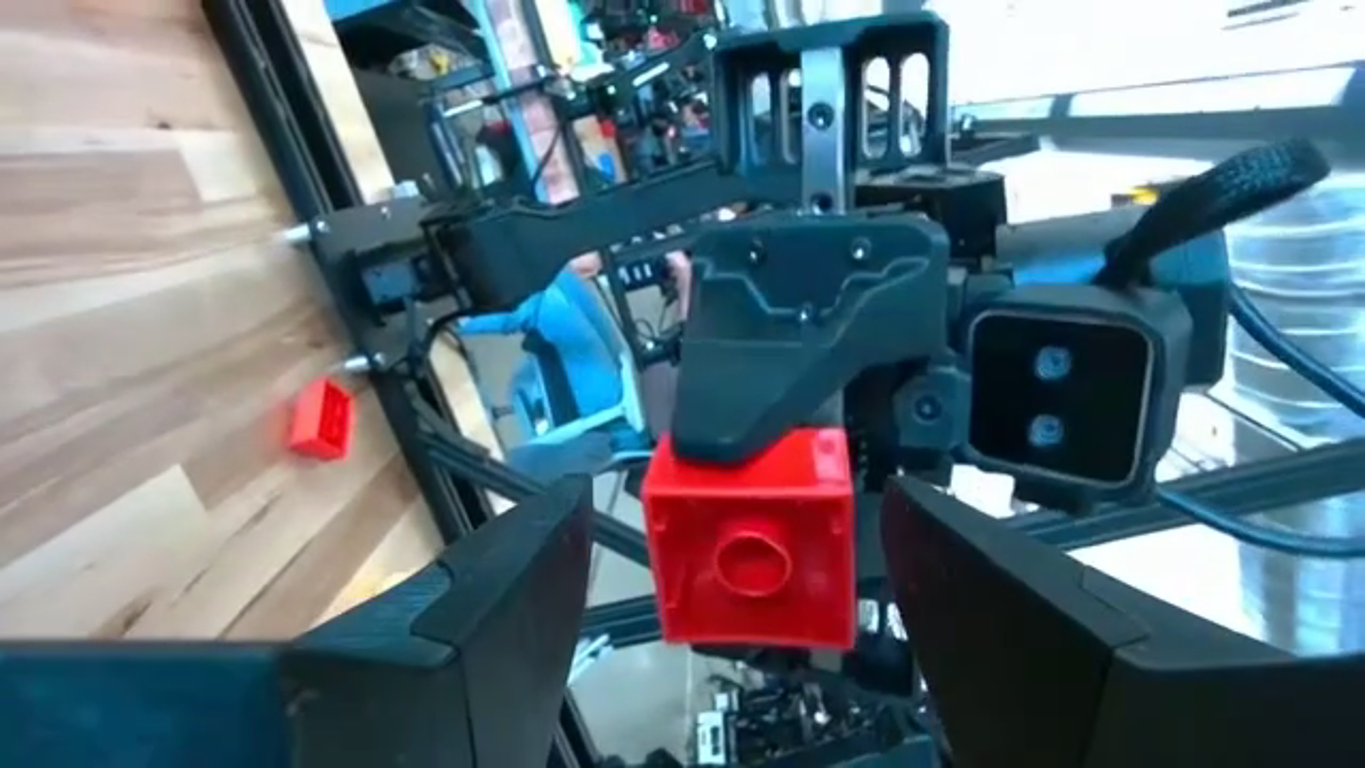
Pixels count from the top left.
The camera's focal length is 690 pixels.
<question>Quick check: the red block at pixel (751,521) wider than 9 centimeters? Return a boolean.</question>
<answer>false</answer>
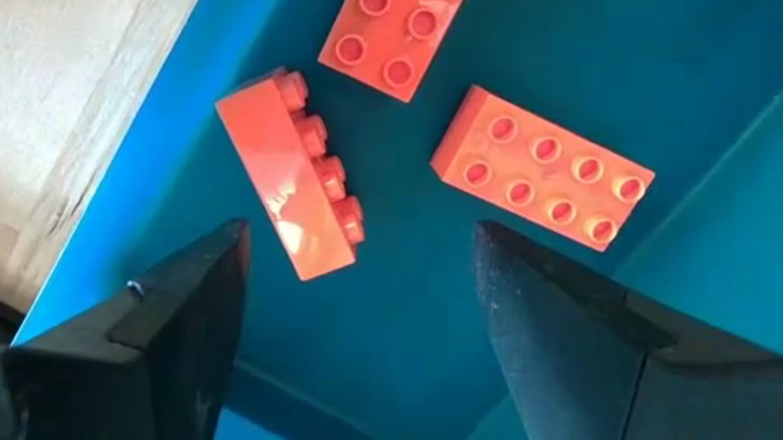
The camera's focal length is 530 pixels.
<question>Quick check: the smaller orange block at pixel (511,158) wider than 1.3 centimeters? Return a boolean.</question>
<answer>true</answer>
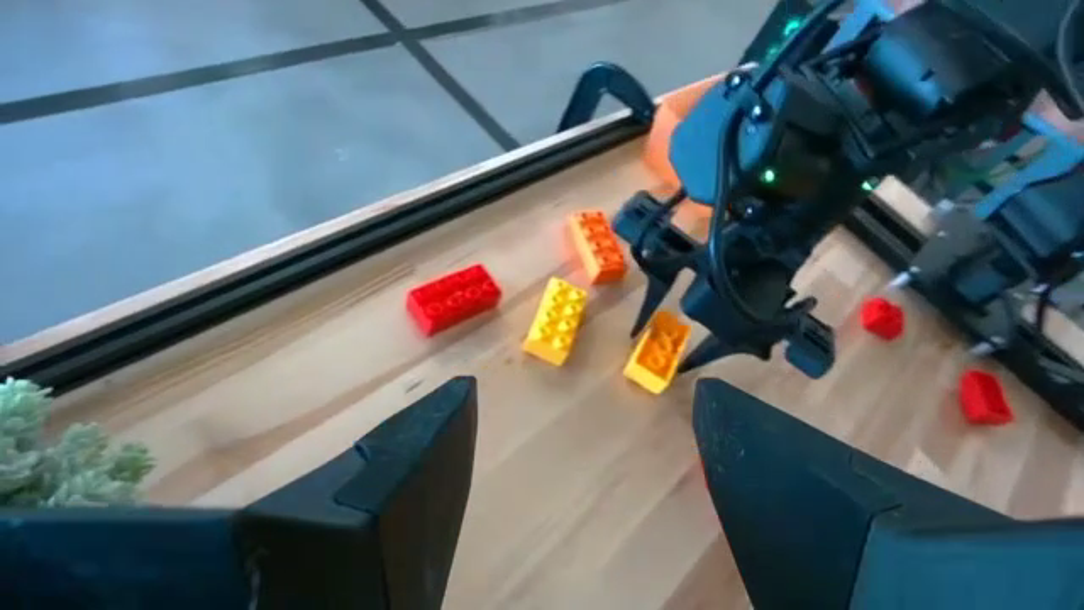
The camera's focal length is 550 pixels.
<question>Quick check: the yellow brick at pixel (551,336) wider than 2 centimeters? Return a boolean.</question>
<answer>true</answer>
